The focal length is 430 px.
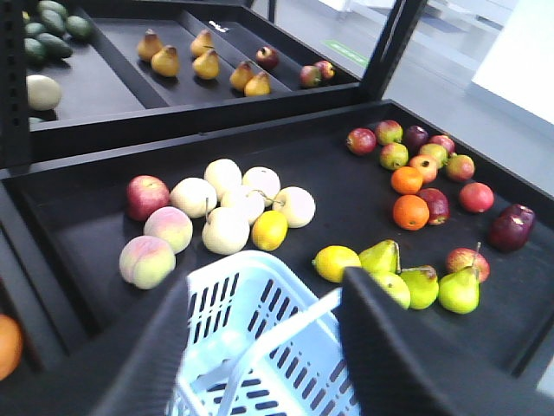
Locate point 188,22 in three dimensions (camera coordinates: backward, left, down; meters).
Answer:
(-1.591, 0.282, -0.619)

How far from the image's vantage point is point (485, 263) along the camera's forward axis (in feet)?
2.748

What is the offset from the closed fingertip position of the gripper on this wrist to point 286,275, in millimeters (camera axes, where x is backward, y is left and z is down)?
(-436, -28, 80)

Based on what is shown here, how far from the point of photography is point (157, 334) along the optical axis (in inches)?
3.39

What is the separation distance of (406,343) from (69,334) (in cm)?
51.7

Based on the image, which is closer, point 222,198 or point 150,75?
point 222,198

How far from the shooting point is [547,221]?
3.568 feet

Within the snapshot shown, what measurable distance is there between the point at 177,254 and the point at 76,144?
306 mm

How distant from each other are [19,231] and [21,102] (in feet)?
0.651

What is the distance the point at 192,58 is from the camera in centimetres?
143.0

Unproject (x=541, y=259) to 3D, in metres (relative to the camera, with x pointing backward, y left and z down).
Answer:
(-1.012, -0.652, 0.163)

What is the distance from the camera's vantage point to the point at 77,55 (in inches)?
48.86

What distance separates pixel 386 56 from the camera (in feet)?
4.309

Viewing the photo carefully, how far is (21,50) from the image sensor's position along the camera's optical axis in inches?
24.09

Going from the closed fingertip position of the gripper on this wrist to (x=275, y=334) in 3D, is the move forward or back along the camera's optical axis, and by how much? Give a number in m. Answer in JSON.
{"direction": "forward", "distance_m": 0.239}

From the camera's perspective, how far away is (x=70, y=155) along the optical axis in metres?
0.837

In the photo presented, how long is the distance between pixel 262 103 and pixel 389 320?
1092 mm

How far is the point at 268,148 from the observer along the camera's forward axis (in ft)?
3.608

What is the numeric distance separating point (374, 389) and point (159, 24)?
167.6 centimetres

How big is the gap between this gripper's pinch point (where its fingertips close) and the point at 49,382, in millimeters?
64

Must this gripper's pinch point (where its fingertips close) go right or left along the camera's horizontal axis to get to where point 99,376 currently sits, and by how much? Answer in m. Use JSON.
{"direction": "left", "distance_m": 0.026}

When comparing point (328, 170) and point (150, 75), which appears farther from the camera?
point (150, 75)

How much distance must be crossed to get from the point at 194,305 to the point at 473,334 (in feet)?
1.739

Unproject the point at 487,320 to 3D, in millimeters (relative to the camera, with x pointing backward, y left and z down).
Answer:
(-808, -419, 244)

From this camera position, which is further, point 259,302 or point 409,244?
point 409,244

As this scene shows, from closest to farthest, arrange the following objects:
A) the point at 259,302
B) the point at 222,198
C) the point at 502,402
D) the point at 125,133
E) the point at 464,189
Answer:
the point at 502,402 → the point at 259,302 → the point at 222,198 → the point at 125,133 → the point at 464,189

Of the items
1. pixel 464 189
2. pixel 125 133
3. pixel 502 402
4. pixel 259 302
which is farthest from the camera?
pixel 464 189
